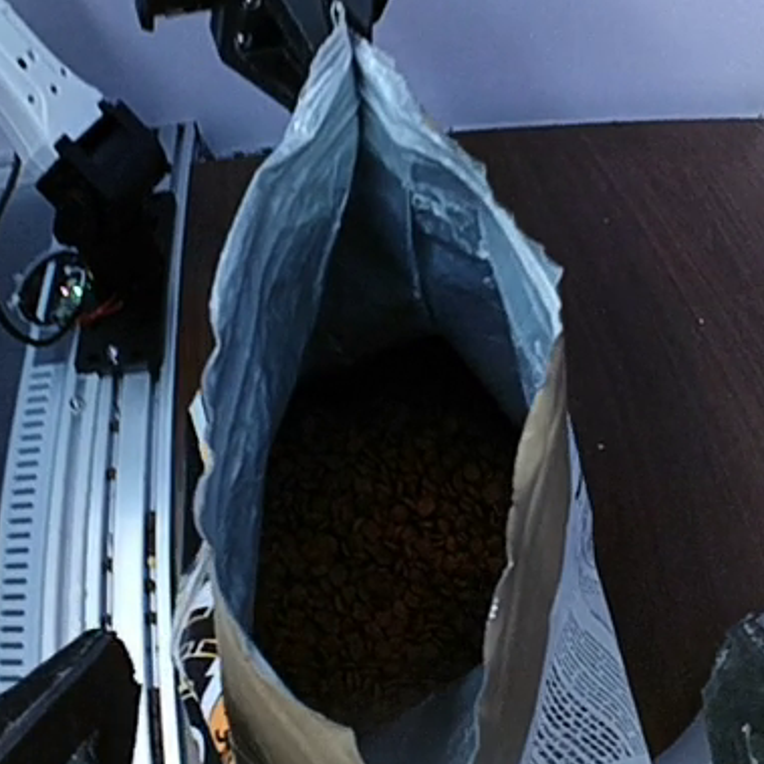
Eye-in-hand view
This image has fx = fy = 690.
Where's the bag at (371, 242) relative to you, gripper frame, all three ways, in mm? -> 15 millimeters to the left, 18 millimeters up, 148 millimeters forward
